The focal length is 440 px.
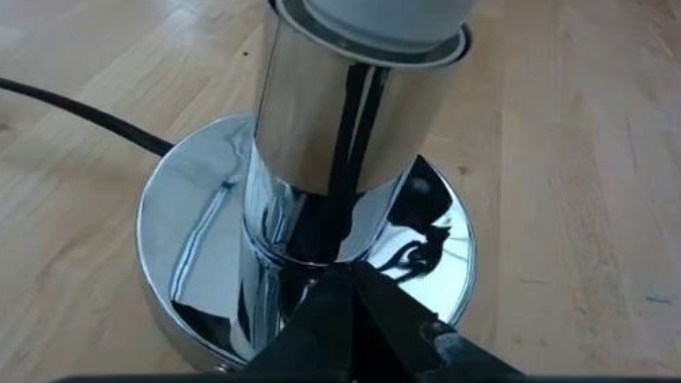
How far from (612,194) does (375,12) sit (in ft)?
0.626

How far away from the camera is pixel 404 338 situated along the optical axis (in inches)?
2.70

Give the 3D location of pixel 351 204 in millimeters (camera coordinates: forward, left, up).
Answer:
(105, -2, -3)

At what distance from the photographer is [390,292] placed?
87 mm

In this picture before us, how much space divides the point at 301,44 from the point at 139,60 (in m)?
0.174

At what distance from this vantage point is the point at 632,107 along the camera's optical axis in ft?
0.885

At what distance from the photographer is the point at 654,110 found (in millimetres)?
271

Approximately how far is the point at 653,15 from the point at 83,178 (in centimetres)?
41.3

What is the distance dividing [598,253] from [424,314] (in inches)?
5.91

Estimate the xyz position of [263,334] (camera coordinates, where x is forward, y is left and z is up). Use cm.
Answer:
(11.1, 2.0, -3.7)

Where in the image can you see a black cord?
(10, 87)

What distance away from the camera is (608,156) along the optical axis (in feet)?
0.776

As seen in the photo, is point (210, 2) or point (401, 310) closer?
point (401, 310)

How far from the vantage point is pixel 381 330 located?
73 mm

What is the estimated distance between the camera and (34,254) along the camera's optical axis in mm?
146

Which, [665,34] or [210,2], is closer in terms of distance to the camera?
[210,2]

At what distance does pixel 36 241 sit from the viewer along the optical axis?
0.149 m

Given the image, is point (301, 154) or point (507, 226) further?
point (507, 226)
